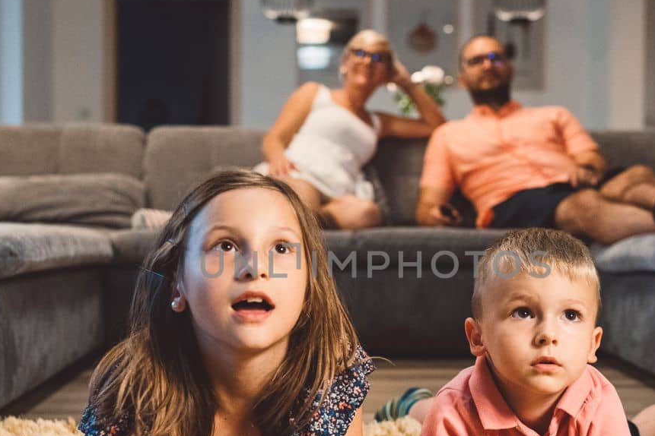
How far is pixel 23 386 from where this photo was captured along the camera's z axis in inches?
82.7

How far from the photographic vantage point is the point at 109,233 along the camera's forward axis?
9.90 ft

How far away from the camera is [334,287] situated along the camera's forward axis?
1.11m

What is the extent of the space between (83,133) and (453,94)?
14.3 ft

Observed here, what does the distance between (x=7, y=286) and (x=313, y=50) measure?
5560 mm

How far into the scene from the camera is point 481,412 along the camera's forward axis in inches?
42.9

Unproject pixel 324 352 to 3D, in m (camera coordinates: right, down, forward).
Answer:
(0.00, 0.16, 1.06)

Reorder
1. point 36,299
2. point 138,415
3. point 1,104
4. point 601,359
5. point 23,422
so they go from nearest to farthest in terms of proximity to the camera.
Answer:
point 138,415
point 23,422
point 36,299
point 601,359
point 1,104

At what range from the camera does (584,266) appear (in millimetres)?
1063

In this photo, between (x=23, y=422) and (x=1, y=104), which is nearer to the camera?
(x=23, y=422)

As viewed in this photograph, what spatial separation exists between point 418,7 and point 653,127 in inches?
88.2

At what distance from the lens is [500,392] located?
1122mm

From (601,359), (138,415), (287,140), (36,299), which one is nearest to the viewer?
(138,415)

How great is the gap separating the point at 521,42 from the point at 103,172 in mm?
4863

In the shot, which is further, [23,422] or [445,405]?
[23,422]

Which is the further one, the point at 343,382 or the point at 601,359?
the point at 601,359

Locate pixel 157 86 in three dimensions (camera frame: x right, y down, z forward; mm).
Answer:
(-1713, -1323, 9022)

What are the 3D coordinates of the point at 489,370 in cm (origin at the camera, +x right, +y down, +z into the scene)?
(21, 20, 114)

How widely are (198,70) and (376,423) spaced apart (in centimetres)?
761

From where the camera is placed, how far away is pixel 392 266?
9.46 feet

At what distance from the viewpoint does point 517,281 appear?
41.2 inches

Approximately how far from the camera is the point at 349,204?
120 inches

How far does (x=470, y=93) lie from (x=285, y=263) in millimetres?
2443
